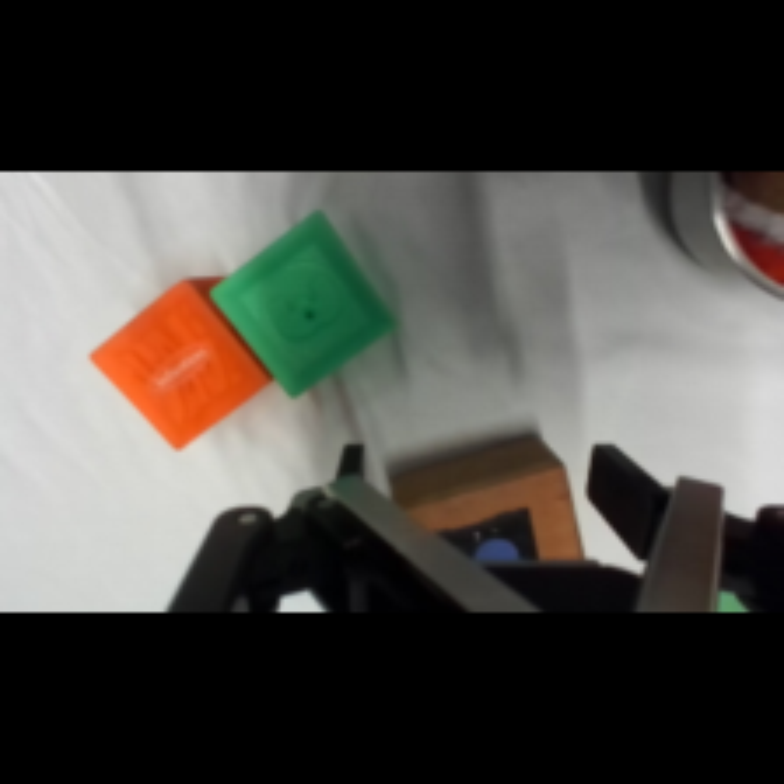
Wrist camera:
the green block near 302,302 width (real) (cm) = 5
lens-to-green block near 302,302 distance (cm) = 16
